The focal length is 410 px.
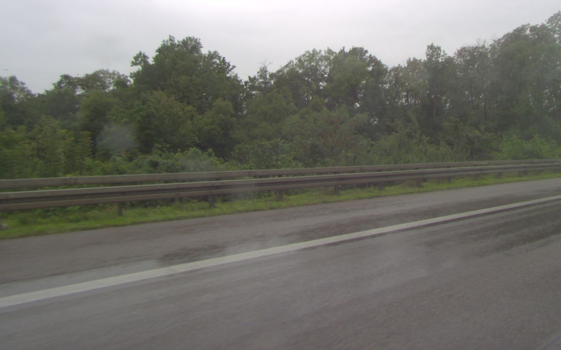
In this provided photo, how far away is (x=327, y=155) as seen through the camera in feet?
60.7

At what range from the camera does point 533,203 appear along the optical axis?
1003 centimetres

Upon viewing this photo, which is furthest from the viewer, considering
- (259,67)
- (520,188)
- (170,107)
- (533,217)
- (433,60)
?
(259,67)

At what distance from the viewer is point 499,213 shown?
346 inches

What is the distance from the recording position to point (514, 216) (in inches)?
327

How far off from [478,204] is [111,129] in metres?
40.9

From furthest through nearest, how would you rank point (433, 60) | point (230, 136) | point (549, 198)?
point (433, 60) → point (230, 136) → point (549, 198)

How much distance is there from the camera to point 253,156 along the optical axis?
16139 millimetres

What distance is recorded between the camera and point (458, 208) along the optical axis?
9491 mm

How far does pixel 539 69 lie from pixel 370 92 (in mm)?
26071

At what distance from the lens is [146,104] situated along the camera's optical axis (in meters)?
44.1

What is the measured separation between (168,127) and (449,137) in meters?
30.3

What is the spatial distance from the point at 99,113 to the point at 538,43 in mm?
69334

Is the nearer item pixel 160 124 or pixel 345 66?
pixel 160 124

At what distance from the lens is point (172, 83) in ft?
194

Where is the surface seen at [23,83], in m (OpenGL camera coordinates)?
(-48.95, 17.16, -83.78)

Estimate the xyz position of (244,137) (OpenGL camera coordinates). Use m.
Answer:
(-4.23, 4.33, -49.66)

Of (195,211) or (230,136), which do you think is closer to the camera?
(195,211)

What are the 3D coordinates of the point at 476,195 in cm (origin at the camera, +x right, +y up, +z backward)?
(593, -61, -1207)

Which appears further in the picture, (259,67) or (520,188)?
(259,67)

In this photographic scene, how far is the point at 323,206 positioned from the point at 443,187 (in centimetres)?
603

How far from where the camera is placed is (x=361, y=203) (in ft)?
34.2

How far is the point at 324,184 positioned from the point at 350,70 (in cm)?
6560
